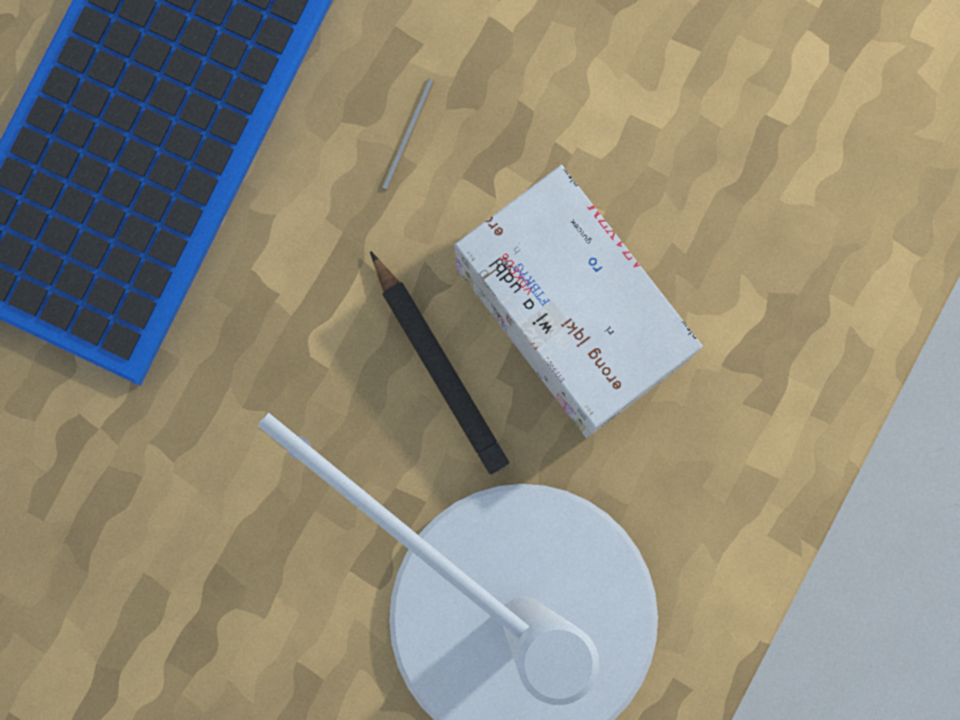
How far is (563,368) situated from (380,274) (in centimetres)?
13.1

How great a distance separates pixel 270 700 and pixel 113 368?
19.9 cm

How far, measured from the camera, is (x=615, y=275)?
2.852ft

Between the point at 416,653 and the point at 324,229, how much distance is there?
23.9 cm

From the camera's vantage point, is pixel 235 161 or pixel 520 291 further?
pixel 235 161

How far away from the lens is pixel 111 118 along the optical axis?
0.94 meters

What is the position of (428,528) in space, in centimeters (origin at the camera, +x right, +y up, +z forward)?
(-2.8, -9.1, 91.5)

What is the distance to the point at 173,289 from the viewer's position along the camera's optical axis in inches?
36.60

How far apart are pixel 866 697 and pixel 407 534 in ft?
4.10

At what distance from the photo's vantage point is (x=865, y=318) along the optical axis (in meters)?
0.94

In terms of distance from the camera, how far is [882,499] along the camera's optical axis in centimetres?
170.0

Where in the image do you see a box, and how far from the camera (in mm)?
(574,301), 868 mm

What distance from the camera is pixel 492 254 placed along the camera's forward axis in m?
0.87

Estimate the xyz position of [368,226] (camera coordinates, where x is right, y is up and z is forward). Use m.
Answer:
(-0.062, 0.075, 0.948)

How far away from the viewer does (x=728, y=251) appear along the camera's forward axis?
0.95 m

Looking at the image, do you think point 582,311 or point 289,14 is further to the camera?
point 289,14

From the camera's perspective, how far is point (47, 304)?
92.6 centimetres
